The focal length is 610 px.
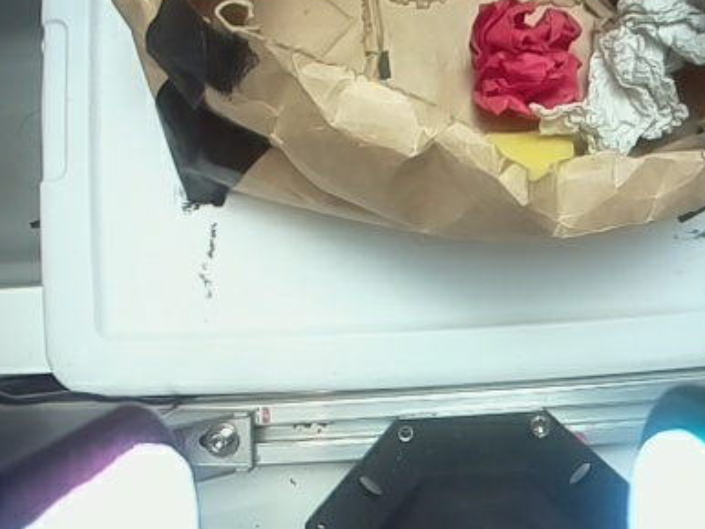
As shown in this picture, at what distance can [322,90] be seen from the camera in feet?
0.597

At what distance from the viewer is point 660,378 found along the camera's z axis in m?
0.292

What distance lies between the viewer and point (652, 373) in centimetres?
29.3

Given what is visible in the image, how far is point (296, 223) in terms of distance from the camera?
0.993 ft

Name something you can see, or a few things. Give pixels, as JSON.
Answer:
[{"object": "white lid", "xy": [442, 294]}]
